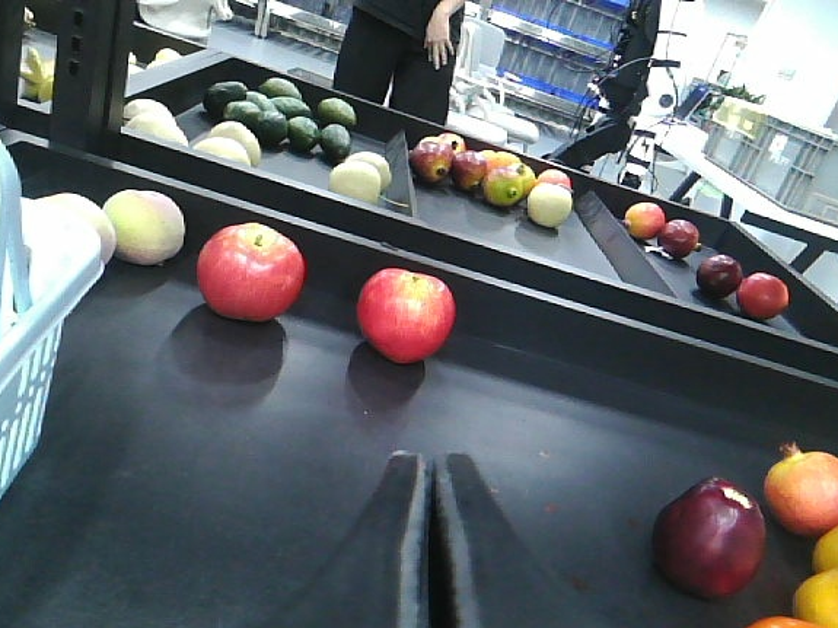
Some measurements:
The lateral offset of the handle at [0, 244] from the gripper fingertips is 16.7 cm left.
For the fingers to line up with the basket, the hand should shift 17.8 cm left.
